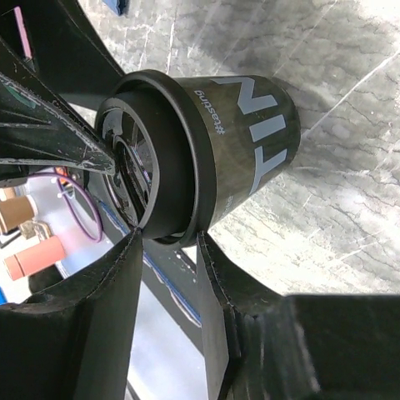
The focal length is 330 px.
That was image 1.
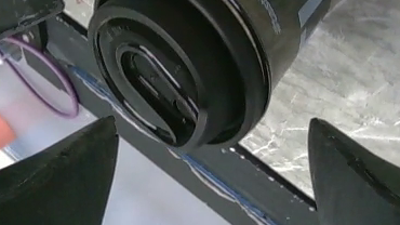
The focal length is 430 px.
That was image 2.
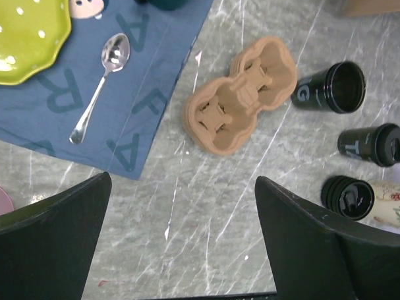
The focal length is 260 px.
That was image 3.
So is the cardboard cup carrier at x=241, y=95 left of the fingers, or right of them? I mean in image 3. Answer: From what I can see, right.
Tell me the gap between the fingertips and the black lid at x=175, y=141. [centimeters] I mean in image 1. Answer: The black lid at x=175, y=141 is 4.4 centimeters away.
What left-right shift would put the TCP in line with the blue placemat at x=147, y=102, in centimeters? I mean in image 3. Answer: 6.8 centimeters to the left.
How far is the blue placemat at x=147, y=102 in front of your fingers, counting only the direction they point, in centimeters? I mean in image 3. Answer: 23.2 centimeters more.
